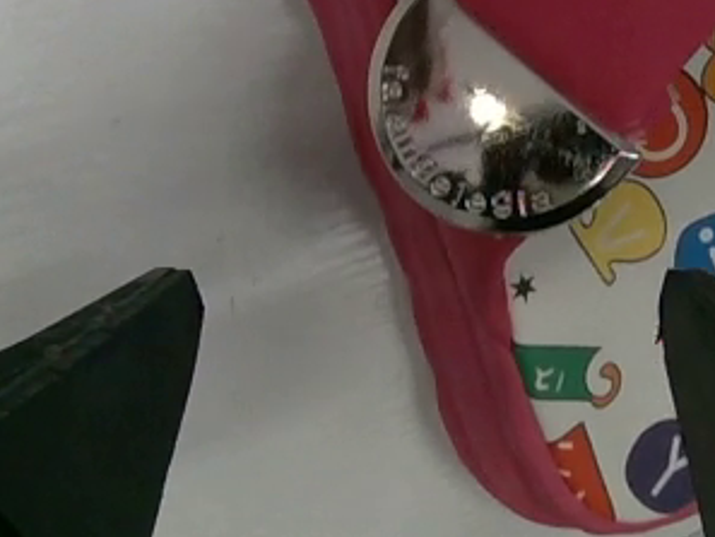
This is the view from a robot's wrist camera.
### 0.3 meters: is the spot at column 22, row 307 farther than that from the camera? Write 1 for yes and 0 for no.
0

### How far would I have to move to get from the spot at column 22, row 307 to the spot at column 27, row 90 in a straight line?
0.048 meters.

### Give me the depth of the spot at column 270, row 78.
0.217 meters.

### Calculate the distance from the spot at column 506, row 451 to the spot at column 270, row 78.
0.106 meters.

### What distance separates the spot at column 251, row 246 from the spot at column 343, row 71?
0.047 meters.

